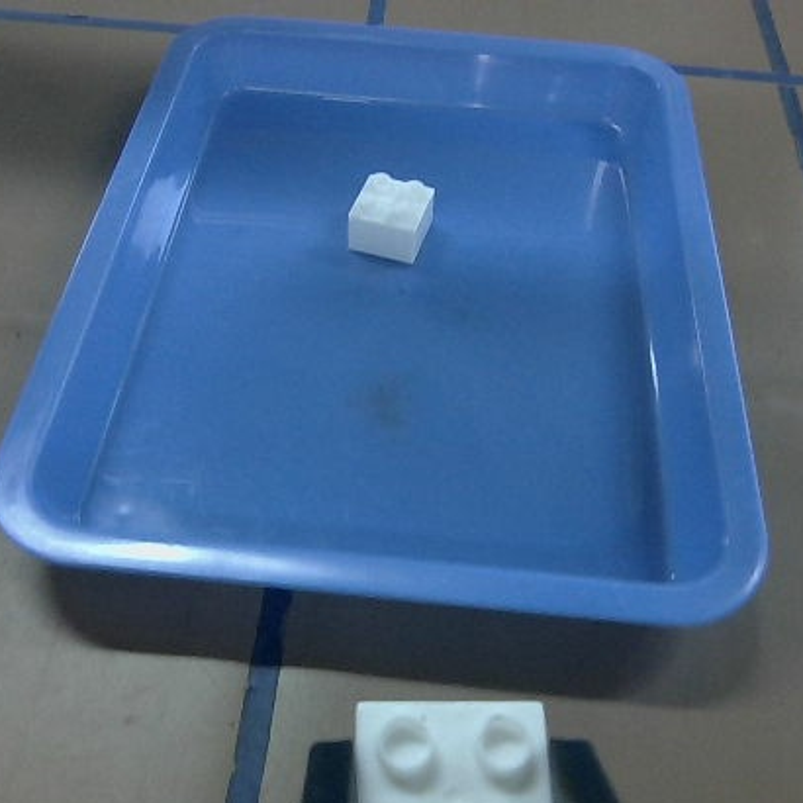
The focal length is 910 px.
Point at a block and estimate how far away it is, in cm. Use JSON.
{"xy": [390, 214], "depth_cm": 41.1}
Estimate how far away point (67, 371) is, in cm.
33.8
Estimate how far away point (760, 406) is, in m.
0.380
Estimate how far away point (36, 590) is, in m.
0.315
